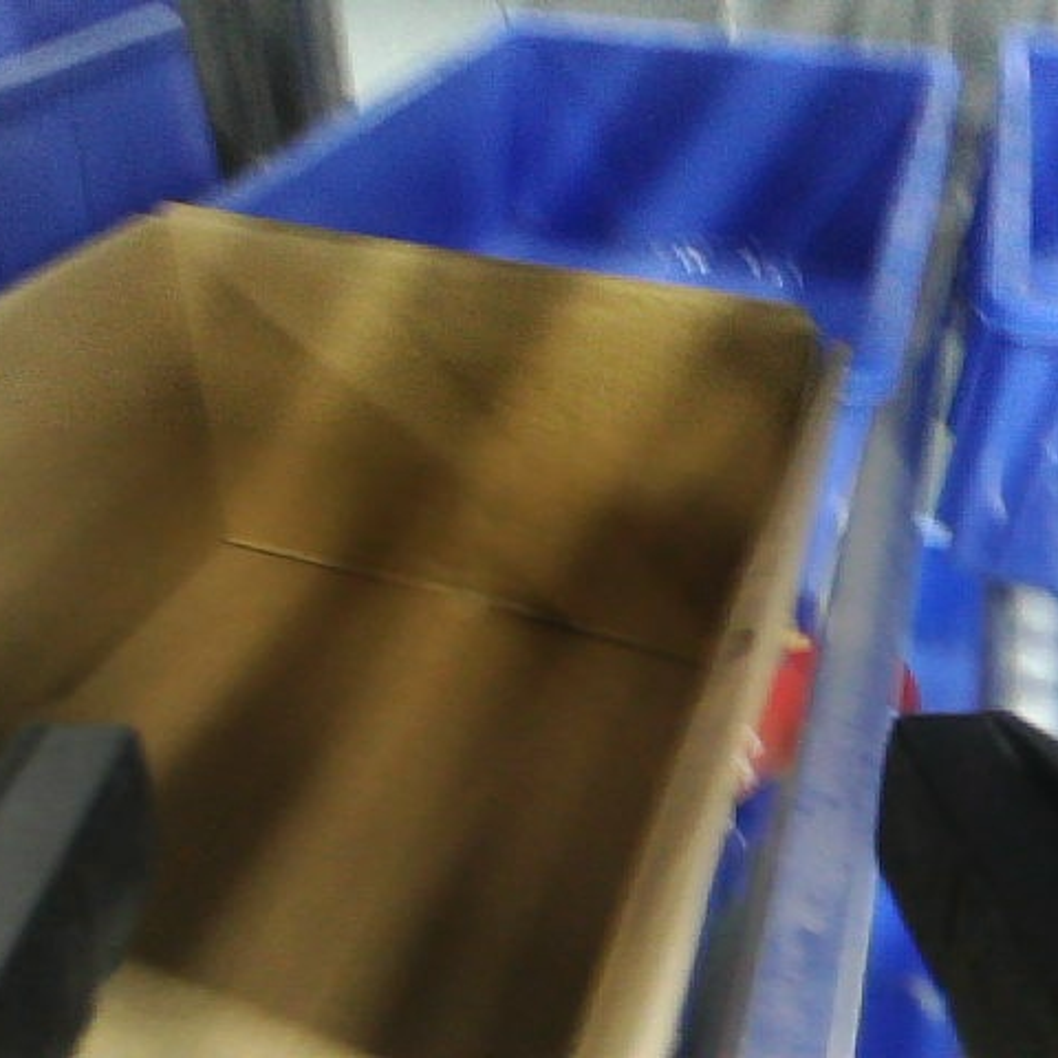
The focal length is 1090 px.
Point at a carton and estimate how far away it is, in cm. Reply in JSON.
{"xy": [413, 730], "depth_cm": 50.5}
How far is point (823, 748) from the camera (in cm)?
45.0
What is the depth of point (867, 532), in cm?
54.6
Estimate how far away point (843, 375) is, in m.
0.417
